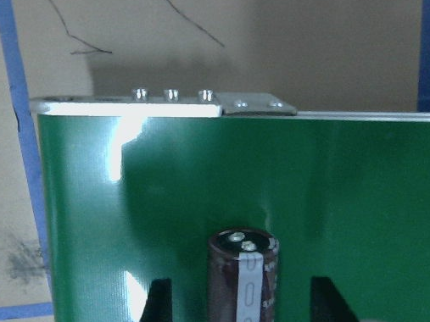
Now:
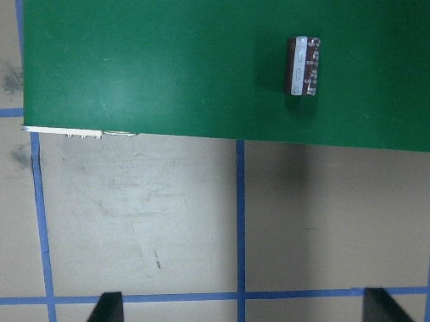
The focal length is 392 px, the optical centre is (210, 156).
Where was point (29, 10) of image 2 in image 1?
[59, 204]
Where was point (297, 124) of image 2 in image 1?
out of view
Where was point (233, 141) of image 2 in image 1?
out of view
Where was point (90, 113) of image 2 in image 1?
out of view
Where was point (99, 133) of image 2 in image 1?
out of view
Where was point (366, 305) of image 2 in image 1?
on the gripper
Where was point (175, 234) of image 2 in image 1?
out of view
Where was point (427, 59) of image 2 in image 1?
out of view
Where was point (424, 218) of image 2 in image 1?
out of view
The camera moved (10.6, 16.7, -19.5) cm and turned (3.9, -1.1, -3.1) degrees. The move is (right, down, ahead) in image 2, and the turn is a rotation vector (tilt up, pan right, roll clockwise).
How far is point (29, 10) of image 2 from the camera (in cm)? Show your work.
Match in image 1: (59, 204)
Lens distortion: small
Without the rotation = (59, 204) rotated by (-3.9, 1.1, 3.1) degrees = (63, 223)
Disparity in y = 223 - 10 = 213 px
Pixels from centre = 223 - 156 = 67 px
Depth = (focal length * move down - pixels from centre * move ahead) / disparity = (392 * 16.7 - 67 * (-19.5)) / 213 = (6546.4 - (-1306.5)) / 213 = 7852.9 / 213 = 36.9 cm
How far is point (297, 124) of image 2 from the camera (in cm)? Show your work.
Match in image 1: out of view, so can't triangulate
Estimated depth ~ 39.0 cm
